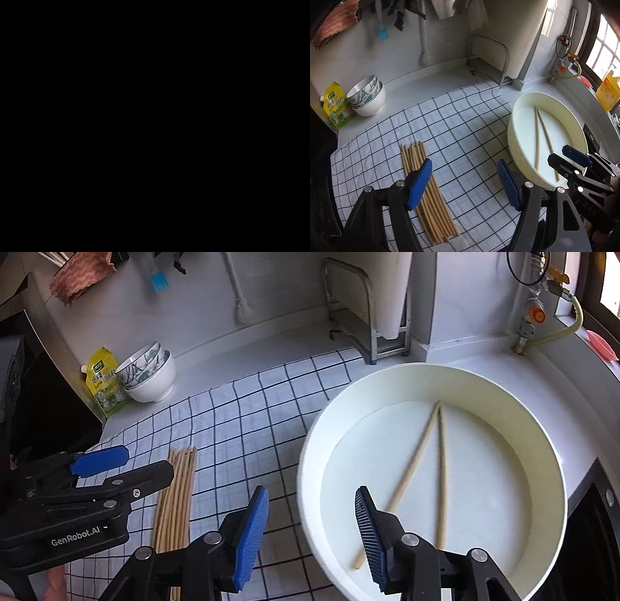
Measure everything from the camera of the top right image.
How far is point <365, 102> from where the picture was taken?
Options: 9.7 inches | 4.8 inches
9.7 inches
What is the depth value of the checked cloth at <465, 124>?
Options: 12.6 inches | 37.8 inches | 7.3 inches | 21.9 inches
12.6 inches
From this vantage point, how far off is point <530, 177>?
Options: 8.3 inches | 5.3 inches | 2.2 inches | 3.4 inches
8.3 inches
